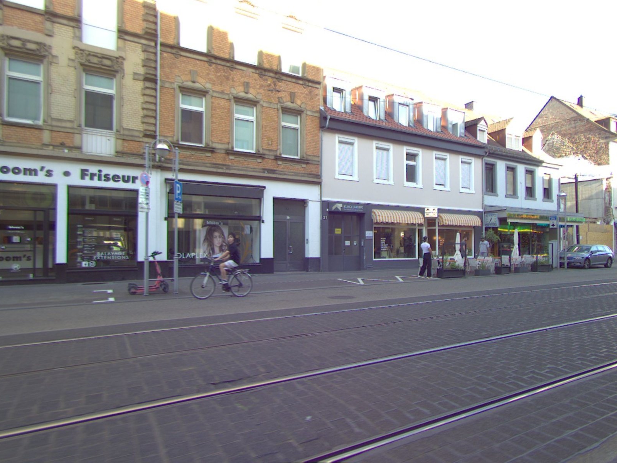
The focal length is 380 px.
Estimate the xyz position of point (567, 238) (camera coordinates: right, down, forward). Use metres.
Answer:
(21.15, 0.54, 30.65)

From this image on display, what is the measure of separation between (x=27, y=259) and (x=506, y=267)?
21748 millimetres

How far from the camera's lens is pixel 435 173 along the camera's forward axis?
75.5 ft

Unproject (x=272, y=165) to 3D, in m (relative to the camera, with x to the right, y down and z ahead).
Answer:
(-1.64, -2.93, 17.53)

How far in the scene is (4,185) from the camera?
1334 cm

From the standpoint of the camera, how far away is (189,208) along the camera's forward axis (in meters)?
18.2

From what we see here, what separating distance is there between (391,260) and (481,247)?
4864mm

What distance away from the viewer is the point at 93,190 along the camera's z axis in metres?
14.6

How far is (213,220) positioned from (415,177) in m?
12.0

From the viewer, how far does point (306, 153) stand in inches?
725

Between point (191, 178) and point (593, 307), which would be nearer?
point (593, 307)

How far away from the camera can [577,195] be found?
116 ft

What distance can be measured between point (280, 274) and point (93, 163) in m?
8.04

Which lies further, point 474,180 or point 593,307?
point 474,180

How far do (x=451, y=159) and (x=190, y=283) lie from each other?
17.6m

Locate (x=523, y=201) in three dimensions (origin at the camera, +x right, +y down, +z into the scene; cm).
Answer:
(1552, -205, 2713)

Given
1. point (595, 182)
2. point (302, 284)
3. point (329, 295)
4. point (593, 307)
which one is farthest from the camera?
point (595, 182)

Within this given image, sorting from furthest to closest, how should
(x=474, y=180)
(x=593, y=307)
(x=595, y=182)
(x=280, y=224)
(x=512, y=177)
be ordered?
(x=595, y=182)
(x=512, y=177)
(x=474, y=180)
(x=280, y=224)
(x=593, y=307)

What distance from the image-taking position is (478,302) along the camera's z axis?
332 inches

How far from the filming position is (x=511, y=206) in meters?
23.7

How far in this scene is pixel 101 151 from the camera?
557 inches

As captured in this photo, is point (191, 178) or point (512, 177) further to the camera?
point (512, 177)

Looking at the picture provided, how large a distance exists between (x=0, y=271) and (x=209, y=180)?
8.74 metres
